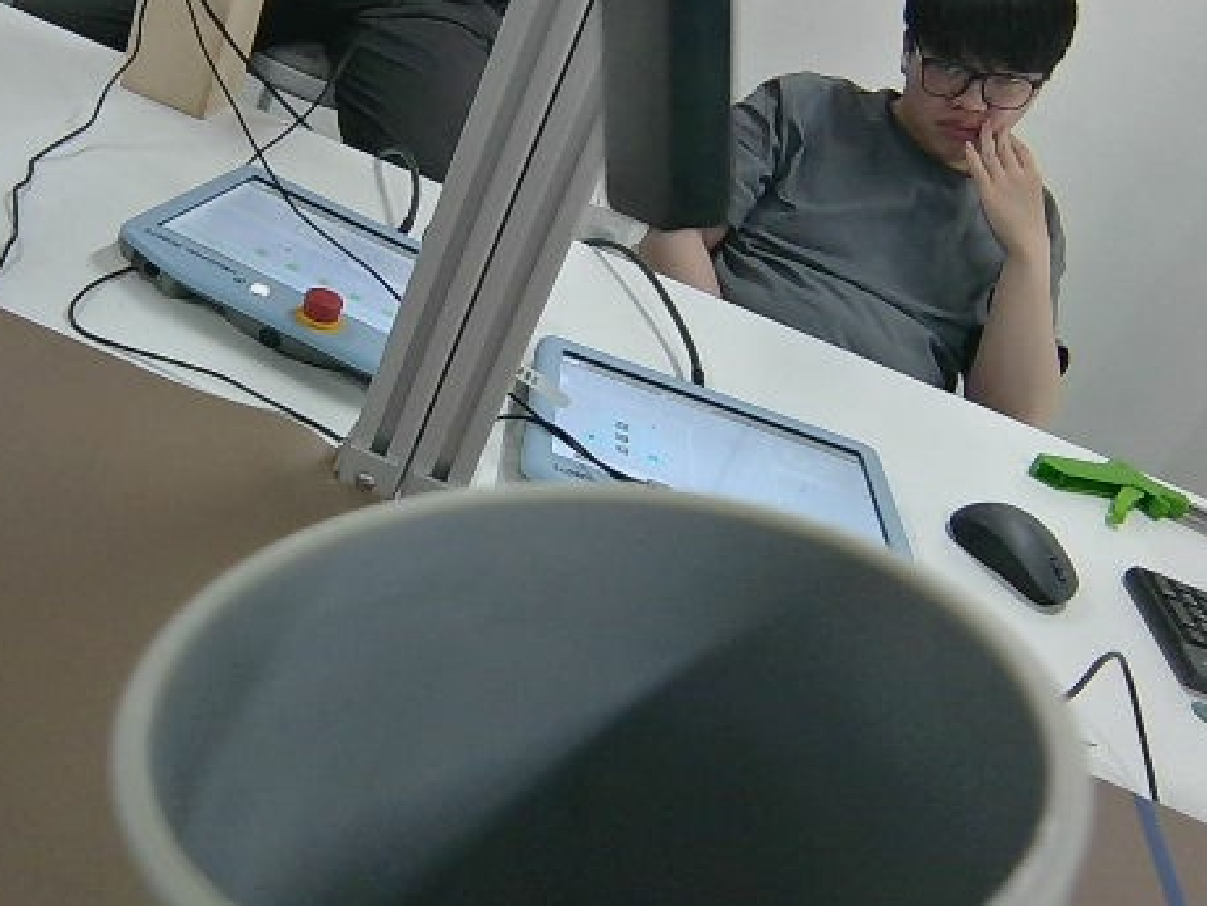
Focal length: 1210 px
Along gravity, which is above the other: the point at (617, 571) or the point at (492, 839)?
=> Of the point at (617, 571) and the point at (492, 839), the point at (617, 571) is higher.
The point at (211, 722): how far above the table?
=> Measured up from the table, the point at (211, 722) is at 26.3 cm.
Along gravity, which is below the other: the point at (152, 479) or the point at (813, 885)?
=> Of the point at (152, 479) and the point at (813, 885), the point at (152, 479) is lower.
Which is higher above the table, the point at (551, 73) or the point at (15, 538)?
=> Of the point at (551, 73) and the point at (15, 538), the point at (551, 73) is higher.
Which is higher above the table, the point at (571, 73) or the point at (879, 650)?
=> Of the point at (571, 73) and the point at (879, 650), the point at (879, 650) is higher.
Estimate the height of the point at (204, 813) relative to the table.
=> Relative to the table, the height of the point at (204, 813) is 25.6 cm.
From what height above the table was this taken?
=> The camera is 35.9 cm above the table.
